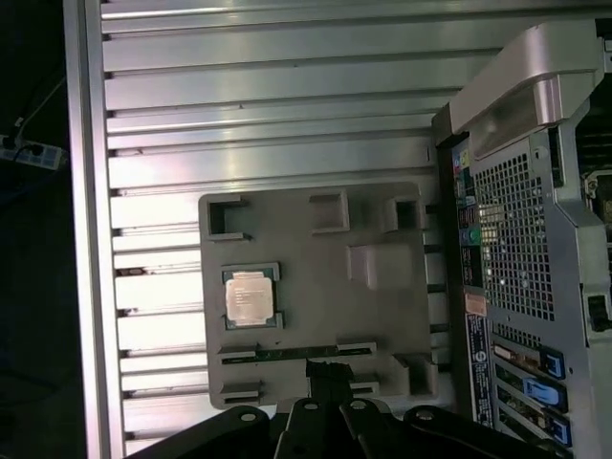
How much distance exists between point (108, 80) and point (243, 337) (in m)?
0.289

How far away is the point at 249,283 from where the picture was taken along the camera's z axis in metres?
0.352

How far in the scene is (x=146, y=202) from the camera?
1.226 ft

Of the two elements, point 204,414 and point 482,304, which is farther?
point 204,414

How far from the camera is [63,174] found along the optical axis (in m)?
1.164

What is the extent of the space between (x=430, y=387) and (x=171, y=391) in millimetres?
246

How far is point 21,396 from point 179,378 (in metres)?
1.137

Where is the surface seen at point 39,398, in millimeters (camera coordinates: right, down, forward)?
(-813, 502, 1151)

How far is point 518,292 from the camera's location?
0.892 feet

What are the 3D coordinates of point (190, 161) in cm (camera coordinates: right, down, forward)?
(-11.3, -7.4, 37.6)

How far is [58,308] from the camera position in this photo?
3.789 feet

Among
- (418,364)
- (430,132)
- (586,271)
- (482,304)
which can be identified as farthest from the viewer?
(430,132)

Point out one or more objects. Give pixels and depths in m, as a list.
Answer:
- cpu (248,295): 0.351 m

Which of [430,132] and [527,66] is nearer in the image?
[527,66]

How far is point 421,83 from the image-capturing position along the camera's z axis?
384 mm

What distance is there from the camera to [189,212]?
0.373 metres

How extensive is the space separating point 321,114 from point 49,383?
1.253 metres

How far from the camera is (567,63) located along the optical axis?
21.5cm
